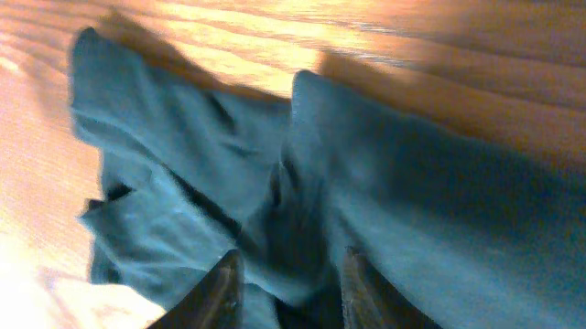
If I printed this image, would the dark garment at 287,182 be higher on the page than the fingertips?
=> yes
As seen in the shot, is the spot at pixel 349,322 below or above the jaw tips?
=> below
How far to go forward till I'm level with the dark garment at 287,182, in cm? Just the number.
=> 5.9
